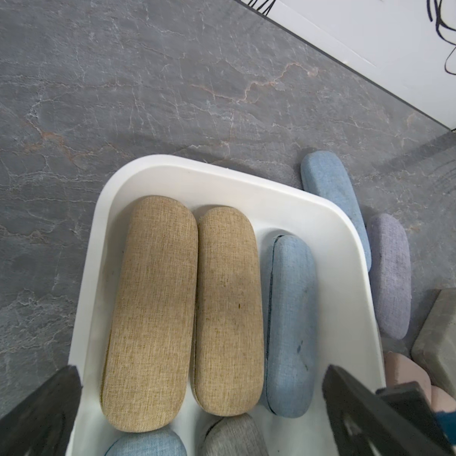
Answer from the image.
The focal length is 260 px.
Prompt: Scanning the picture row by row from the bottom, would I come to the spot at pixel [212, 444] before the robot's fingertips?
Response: Yes.

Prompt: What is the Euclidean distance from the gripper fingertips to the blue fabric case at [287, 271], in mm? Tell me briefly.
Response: The blue fabric case at [287, 271] is 174 mm away.

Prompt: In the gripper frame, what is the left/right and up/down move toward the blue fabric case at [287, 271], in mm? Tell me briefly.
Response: Go 82 mm to the right and 58 mm down.

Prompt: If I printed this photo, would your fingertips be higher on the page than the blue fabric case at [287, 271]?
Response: No.

